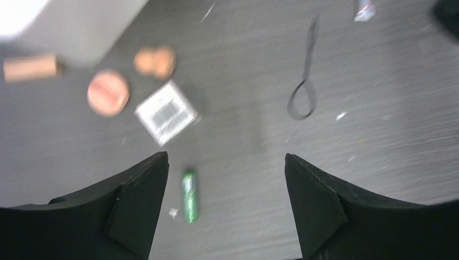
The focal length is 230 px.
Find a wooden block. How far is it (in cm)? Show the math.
Location: (35, 67)
Edges: (31, 56), (33, 78)
Size in pixels = √((33 − 31)² + (78 − 56)²) = 22 px
Physical size ≈ 3.1 cm
Depth = focal length × physical size ÷ size in pixels = 230 × 3.1 ÷ 22 = 32.4 cm
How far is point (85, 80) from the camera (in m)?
0.340
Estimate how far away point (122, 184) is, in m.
0.092
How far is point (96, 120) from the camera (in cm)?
34.1
